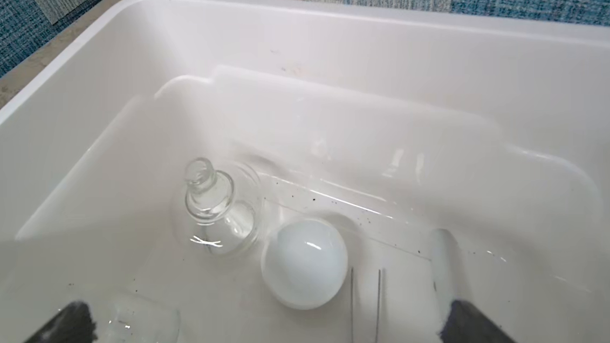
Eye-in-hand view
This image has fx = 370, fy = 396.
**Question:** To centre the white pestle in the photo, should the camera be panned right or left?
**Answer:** right

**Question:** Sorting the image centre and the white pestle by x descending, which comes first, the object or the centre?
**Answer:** the object

